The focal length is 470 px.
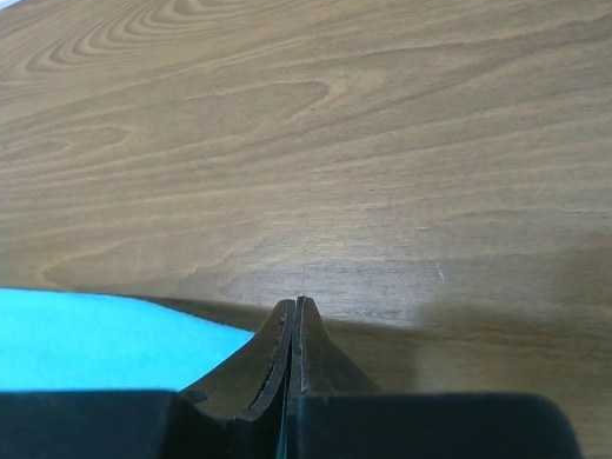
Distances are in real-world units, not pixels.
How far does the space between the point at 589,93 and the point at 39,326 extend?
36.0cm

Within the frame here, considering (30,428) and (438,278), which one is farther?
(438,278)

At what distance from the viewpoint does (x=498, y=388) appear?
17.4 cm

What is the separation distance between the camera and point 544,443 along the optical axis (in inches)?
1.21

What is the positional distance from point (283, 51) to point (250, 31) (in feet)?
0.097

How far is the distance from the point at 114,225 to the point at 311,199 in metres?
0.150

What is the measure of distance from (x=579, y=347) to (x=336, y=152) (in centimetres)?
13.1

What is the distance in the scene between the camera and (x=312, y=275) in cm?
22.3

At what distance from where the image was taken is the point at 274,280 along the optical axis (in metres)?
0.234

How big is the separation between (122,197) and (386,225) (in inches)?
7.27

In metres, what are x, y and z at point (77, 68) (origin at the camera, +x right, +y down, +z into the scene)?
(-0.171, -0.120, 0.352)

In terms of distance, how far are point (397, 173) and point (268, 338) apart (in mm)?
123

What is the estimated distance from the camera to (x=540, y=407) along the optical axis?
33 millimetres

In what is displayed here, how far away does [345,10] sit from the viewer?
234mm

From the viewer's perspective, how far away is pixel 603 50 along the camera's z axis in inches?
6.77

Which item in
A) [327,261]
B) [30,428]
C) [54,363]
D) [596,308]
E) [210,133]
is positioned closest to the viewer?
[30,428]

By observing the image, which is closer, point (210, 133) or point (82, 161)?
point (210, 133)

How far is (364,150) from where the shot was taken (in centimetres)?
21.8

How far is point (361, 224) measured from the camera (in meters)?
0.213

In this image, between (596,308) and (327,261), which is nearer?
(596,308)

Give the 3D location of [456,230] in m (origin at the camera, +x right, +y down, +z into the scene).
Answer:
(0.062, 0.000, 0.191)

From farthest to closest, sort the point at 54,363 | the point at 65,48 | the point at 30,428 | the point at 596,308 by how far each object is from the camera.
the point at 65,48 > the point at 54,363 > the point at 596,308 > the point at 30,428

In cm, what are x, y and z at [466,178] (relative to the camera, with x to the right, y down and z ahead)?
(6.6, -2.1, 19.1)
